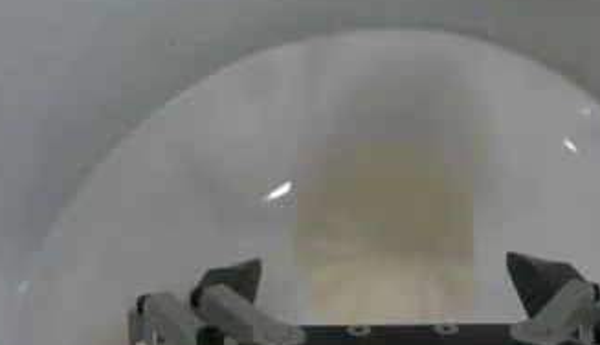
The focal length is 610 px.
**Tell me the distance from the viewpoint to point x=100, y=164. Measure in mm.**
Around 261 mm

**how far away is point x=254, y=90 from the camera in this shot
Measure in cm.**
Around 24.1 cm

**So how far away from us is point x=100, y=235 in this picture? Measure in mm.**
Around 248 mm

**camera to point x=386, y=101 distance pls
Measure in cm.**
Around 25.0 cm

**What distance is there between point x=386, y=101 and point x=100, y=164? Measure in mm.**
Around 122 mm

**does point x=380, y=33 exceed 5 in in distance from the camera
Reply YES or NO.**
YES

